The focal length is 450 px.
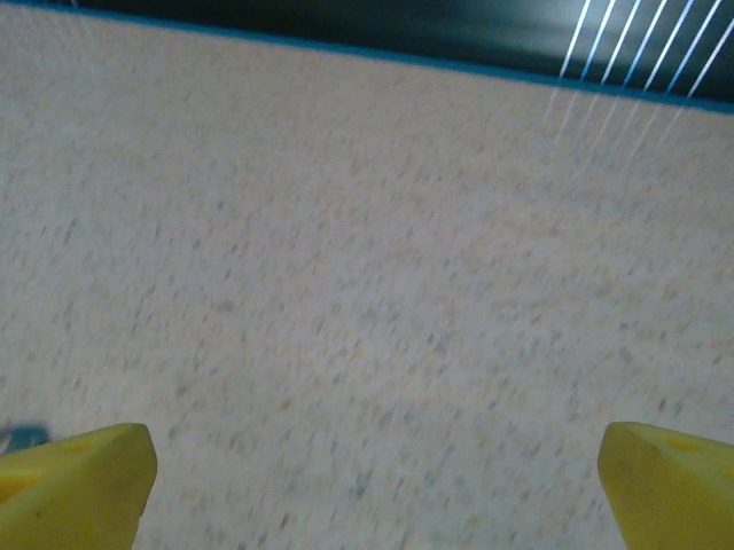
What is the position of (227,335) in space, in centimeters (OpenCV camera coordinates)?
(-6.3, 2.5, 20.1)

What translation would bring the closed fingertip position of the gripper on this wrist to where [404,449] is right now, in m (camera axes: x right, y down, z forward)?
(0.012, 0.030, 0.078)

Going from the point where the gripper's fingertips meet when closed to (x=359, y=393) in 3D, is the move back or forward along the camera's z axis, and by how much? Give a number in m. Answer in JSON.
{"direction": "forward", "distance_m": 0.092}

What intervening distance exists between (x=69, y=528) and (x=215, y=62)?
389 mm

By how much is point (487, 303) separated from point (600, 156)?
0.543 feet

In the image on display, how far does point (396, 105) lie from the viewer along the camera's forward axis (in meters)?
0.341

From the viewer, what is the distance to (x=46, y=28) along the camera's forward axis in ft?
1.350

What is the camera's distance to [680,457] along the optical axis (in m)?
0.072

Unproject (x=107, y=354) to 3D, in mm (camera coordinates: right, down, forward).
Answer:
(-113, 32, 192)

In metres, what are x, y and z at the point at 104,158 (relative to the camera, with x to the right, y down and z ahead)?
(-0.168, -0.077, 0.283)

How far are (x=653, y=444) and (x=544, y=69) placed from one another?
1.355 feet

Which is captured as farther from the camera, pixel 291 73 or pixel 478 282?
pixel 291 73

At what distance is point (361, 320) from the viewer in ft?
0.686

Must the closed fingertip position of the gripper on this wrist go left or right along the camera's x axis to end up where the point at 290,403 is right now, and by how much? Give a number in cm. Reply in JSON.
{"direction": "left", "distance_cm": 3.3}

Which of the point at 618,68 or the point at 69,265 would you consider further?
the point at 618,68

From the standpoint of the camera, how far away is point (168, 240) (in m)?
0.238

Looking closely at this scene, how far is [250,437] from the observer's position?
17.1cm

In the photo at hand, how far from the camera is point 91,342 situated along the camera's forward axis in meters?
0.196

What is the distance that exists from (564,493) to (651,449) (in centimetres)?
10.1

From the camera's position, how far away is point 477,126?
0.326 meters

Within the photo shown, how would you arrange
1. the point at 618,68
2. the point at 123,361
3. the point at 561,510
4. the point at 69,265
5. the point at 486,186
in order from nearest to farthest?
the point at 561,510 < the point at 123,361 < the point at 69,265 < the point at 486,186 < the point at 618,68

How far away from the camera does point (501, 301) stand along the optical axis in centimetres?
22.0

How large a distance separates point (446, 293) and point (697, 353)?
117mm

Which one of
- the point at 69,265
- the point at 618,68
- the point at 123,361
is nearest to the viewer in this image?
the point at 123,361

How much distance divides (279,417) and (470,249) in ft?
0.434

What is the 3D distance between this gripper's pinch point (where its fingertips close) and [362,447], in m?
0.083

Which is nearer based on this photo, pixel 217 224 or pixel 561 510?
pixel 561 510
